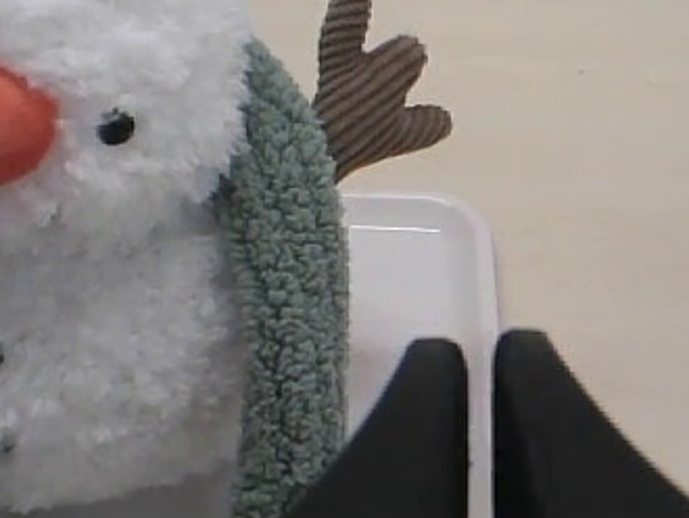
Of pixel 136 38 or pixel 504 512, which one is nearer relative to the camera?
pixel 504 512

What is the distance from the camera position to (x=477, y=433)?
0.362 m

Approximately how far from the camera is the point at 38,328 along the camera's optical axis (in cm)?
29.1

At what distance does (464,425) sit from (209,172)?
189 millimetres

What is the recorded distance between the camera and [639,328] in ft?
1.315

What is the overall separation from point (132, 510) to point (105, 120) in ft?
0.464

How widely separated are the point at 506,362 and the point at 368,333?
294mm

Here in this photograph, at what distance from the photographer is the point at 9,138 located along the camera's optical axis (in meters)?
0.245

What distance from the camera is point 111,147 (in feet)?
0.853

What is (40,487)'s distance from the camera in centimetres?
31.6

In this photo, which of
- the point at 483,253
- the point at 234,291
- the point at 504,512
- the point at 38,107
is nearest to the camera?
the point at 504,512

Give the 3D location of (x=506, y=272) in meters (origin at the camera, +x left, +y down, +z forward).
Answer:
(-0.068, 0.006, 0.428)

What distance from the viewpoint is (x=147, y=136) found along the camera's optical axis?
0.263m

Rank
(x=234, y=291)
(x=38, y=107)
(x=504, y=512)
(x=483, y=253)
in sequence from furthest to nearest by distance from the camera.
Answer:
(x=483, y=253)
(x=234, y=291)
(x=38, y=107)
(x=504, y=512)

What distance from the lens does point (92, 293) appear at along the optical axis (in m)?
0.288

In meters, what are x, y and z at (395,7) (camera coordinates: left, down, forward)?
(-0.031, -0.156, 0.630)

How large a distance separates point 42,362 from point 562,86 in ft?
1.136

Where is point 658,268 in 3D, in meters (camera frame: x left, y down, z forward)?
(-0.133, 0.004, 0.428)

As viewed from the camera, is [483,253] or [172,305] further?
[483,253]

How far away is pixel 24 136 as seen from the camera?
247 millimetres

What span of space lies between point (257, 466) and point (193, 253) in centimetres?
6.1

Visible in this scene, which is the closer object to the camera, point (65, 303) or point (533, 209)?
point (65, 303)

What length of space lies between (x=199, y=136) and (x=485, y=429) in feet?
0.512
